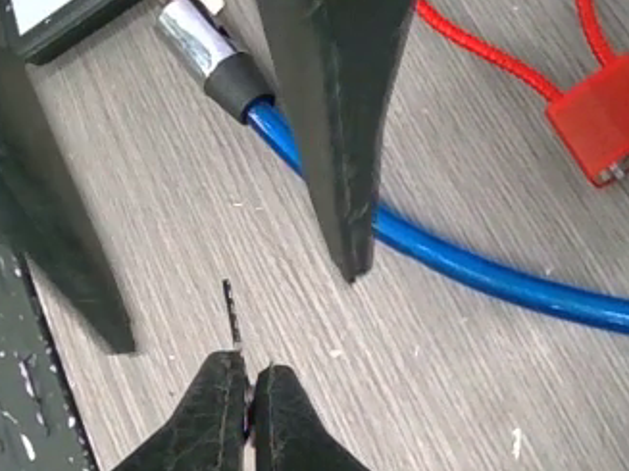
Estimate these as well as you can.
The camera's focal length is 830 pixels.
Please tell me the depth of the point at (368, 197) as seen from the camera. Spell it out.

fifteen centimetres

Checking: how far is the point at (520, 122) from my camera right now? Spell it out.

thirty-one centimetres

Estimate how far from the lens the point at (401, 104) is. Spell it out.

thirty-three centimetres

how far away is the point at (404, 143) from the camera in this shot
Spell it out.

thirty-three centimetres

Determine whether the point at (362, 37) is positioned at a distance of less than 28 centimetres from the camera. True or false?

true

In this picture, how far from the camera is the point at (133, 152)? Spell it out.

thirty-nine centimetres

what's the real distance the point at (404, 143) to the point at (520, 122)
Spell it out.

four centimetres

